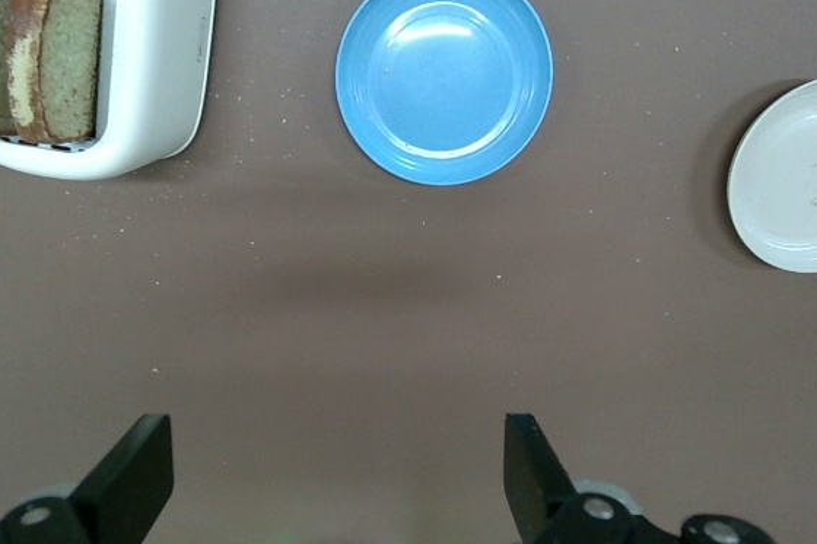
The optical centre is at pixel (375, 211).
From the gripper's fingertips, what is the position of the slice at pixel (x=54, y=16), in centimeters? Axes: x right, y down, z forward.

(-16.9, -17.1, 14.8)

